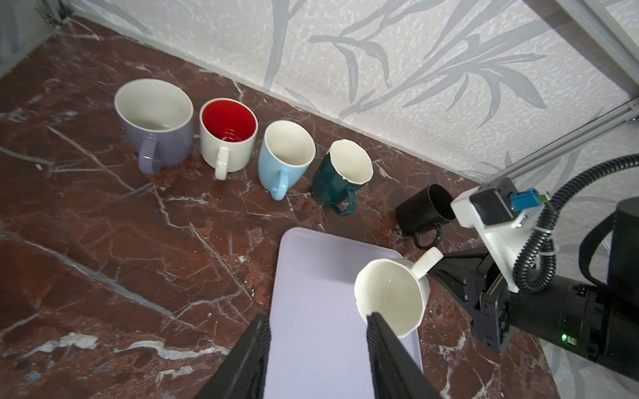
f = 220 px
**move needed by the fingertips to reach the purple mug at <155, 120>, gripper frame
No need to be exact. Use a full sentence.**
Along the gripper's own axes, the purple mug at <155, 120> is offset from the fingertips by 25 centimeters to the left, 3 centimeters up and 31 centimeters forward.

**find the forward offset of the black mug at <423, 210> from the fingertips along the gripper's pointing direction
No need to be exact. Use a full sentence.**
In the gripper's forward direction, the gap from the tips to the black mug at <423, 210> measures 34 centimeters.

**How far do the fingertips need to slide left or right to match up with the black mug at <423, 210>? No need to be exact. Use a full sentence.**
To be in line with the black mug at <423, 210>, the fingertips should slide 22 centimeters to the right.

